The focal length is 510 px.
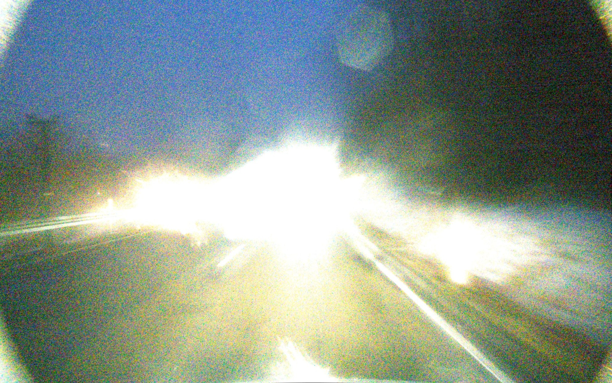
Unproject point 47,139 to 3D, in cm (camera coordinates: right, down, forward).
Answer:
(-1037, -182, 2022)

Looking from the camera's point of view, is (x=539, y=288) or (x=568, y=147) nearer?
(x=539, y=288)

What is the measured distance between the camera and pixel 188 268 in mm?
9867

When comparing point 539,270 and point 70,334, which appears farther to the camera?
point 539,270

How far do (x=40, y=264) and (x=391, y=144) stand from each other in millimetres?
32377

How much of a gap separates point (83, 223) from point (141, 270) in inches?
230

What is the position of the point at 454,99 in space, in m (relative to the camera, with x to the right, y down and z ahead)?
(6.21, -3.68, 22.34)

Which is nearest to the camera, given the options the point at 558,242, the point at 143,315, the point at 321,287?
the point at 143,315

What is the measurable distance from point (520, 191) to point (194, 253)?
925cm

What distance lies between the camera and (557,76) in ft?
45.2

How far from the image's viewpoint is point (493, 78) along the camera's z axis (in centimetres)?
1665

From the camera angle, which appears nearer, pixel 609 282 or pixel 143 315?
pixel 143 315

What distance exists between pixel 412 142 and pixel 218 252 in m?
19.7

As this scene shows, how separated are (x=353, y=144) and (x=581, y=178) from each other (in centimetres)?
5035

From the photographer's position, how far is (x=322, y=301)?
23.5 feet

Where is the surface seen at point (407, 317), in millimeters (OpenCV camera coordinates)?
(1210, 1540, 6463)

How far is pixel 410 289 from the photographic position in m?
8.10

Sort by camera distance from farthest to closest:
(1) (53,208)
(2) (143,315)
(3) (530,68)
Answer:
(1) (53,208)
(3) (530,68)
(2) (143,315)

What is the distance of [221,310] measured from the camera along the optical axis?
652 centimetres

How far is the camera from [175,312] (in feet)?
21.4

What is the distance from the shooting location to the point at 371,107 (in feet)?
172

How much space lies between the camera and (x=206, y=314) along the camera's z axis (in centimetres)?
640

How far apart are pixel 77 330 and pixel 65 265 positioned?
16.5 ft
